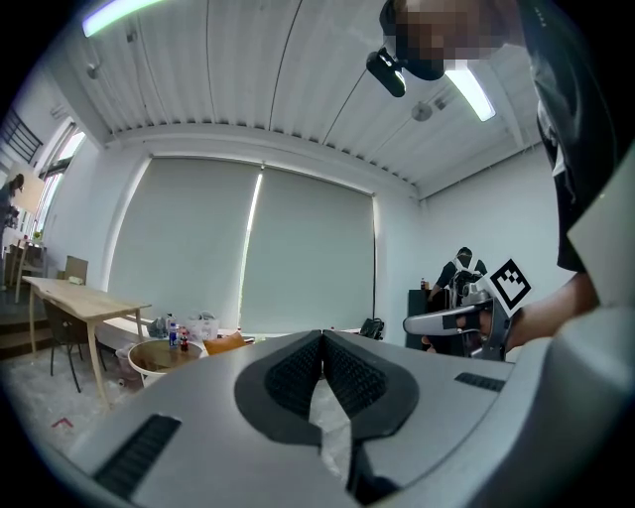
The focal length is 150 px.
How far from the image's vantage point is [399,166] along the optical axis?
6.601 feet

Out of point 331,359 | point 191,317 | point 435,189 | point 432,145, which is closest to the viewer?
point 331,359

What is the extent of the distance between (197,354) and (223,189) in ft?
5.709

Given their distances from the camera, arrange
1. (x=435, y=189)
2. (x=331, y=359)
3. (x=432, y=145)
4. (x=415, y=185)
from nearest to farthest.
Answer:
1. (x=331, y=359)
2. (x=432, y=145)
3. (x=435, y=189)
4. (x=415, y=185)

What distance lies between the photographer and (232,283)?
1478 millimetres

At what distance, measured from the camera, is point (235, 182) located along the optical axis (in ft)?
5.287

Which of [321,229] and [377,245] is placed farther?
[377,245]

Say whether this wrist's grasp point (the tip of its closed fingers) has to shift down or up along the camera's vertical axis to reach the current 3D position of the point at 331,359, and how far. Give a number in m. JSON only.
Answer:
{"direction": "down", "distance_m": 0.020}

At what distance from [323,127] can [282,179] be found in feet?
2.761

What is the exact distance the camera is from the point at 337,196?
2087mm

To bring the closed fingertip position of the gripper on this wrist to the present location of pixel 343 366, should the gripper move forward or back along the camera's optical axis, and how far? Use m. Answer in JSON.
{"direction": "back", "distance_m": 0.029}

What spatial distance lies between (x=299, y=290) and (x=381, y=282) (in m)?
1.122

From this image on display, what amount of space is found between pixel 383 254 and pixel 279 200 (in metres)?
1.561

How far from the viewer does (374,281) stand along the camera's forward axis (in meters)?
2.084

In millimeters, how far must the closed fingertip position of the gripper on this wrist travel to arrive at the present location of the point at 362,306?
2022

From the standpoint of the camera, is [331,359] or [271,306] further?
[271,306]

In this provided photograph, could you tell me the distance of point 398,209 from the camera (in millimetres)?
2220

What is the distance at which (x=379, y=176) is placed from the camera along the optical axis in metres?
2.082

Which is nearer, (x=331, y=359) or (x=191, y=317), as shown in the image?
(x=331, y=359)

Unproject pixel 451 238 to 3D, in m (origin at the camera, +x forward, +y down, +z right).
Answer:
(1.944, -0.283, 2.068)

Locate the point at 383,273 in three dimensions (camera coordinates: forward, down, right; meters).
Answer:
(1.972, 0.233, 0.849)

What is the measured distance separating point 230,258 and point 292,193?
108.4 cm

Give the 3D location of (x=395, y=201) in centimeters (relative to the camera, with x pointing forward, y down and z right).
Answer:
(222.9, -88.8, 120.0)

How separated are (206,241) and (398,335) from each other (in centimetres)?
268.0

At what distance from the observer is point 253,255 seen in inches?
61.24

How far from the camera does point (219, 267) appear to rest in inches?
56.84

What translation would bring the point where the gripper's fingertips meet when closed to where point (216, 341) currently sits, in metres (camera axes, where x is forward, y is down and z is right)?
(0.703, 0.522, -0.712)
